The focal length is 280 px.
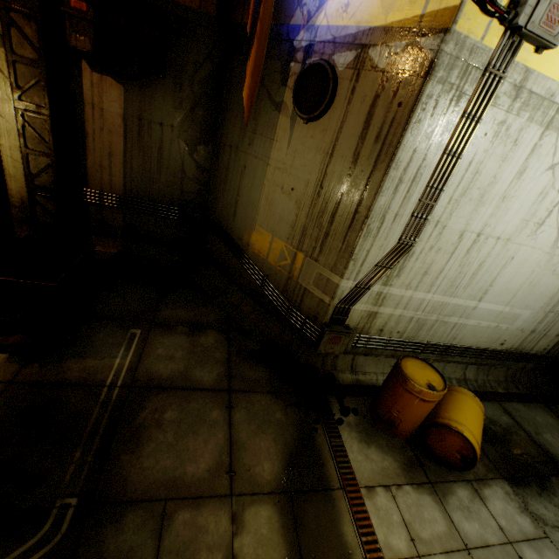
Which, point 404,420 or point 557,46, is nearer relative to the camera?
point 557,46

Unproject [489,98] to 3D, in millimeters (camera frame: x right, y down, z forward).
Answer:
(2676, -2309, 3561)

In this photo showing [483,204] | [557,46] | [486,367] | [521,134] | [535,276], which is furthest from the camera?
[486,367]

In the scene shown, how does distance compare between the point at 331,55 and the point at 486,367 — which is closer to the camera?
the point at 331,55

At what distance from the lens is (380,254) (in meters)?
4.54

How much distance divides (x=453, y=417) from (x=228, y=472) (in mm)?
3530

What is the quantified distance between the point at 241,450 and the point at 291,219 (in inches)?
149

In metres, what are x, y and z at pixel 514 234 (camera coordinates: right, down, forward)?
(4.01, -0.77, 4.77)

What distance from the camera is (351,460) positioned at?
13.7 feet

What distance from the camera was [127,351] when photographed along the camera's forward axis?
15.7 feet

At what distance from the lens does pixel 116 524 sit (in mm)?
2895

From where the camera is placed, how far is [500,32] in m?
3.23

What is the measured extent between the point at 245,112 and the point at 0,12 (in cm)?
428

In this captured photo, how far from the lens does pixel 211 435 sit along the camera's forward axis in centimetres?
394

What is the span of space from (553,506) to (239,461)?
5.03m

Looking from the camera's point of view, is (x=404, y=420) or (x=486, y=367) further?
(x=486, y=367)

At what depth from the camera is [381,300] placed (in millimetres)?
5039

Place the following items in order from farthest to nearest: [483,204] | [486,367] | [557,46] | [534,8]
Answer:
[486,367], [483,204], [557,46], [534,8]

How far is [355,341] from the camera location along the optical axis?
5.45 meters

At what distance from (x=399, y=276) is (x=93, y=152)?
684 cm

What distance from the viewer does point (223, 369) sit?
500 cm

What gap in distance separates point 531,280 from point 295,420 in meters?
5.23

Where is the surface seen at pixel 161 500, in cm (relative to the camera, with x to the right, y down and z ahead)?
(-134, 250, 317)
